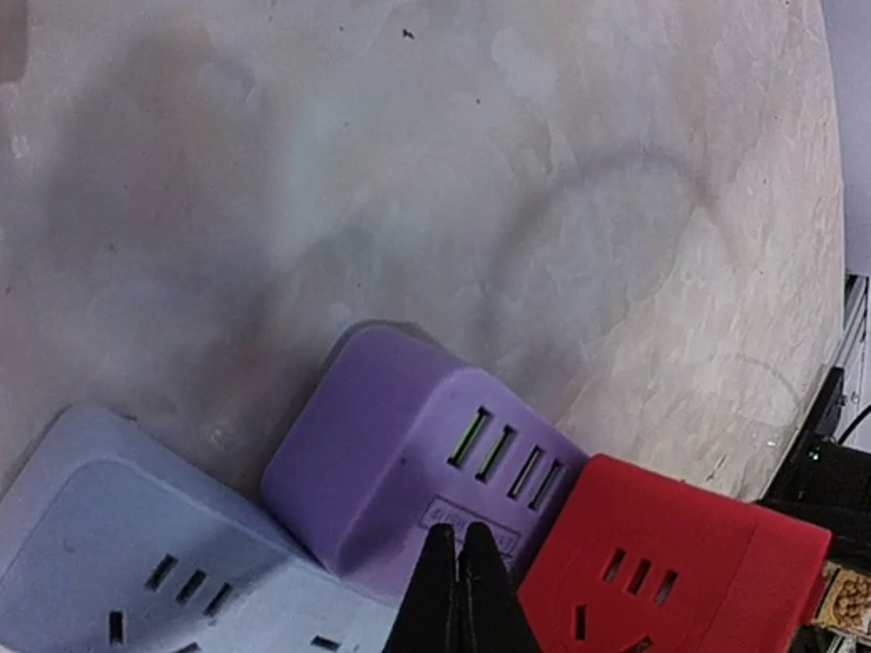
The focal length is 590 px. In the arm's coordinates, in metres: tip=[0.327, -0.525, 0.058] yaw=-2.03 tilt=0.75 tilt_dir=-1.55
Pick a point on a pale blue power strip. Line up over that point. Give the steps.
Pale blue power strip: pixel (119, 551)
Going straight down, the gripper lands at: (421, 521)
Gap right in the picture ≈ -0.053 m
Gap up in the picture ≈ 0.007 m (measured parallel to the ground, though from here the point appears below the landing spot)
Picture right, in the arm's axes = (cos(yaw), sin(yaw)) = (cos(-2.03), sin(-2.03)) = (-0.443, -0.896)
Picture up, in the arm's axes = (-sin(yaw), cos(yaw)) = (0.896, -0.443)
Move = gap right · picture right + gap up · picture up = -0.053 · (-0.443, -0.896) + 0.007 · (0.896, -0.443) = (0.030, 0.044) m
New position = tip + move = (0.327, -0.525) + (0.030, 0.044) = (0.357, -0.481) m
Distance to move = √(0.030² + 0.044²) = 0.053 m
Lined up to begin with (within 0.02 m)? 0.053 ≥ 0.02, so no
